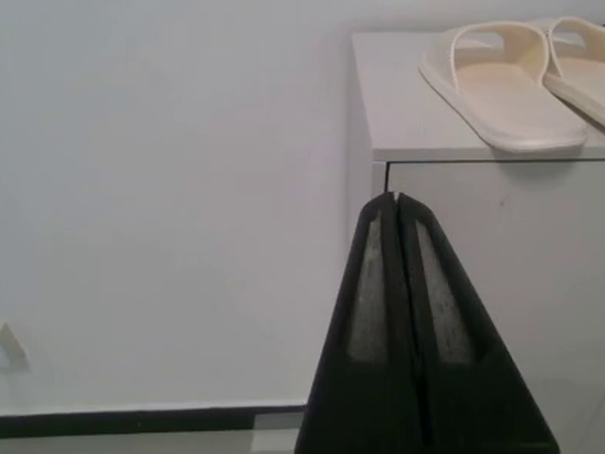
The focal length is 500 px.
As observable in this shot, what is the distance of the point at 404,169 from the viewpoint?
303 millimetres

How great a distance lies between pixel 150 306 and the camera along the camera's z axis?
74.3 cm

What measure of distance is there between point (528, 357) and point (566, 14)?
1.203 feet

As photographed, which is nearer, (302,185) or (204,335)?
(302,185)

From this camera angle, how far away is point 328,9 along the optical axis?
512 mm

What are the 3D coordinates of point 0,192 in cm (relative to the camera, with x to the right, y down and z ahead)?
(-36.1, -4.1, 63.6)

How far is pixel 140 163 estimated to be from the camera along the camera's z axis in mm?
612

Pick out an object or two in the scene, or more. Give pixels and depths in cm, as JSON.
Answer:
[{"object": "cream slippers", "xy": [556, 81], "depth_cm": 35.0}]

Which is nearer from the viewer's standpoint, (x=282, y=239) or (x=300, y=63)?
(x=300, y=63)

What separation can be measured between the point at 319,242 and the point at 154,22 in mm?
323

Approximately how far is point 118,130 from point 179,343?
1.154ft

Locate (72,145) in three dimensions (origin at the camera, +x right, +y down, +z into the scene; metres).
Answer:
(-0.262, -0.093, 0.599)

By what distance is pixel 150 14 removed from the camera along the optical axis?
518mm

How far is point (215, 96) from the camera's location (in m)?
0.56

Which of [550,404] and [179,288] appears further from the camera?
[179,288]

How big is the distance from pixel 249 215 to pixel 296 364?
0.30 metres

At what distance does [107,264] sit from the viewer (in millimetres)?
698

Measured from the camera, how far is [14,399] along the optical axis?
866 mm
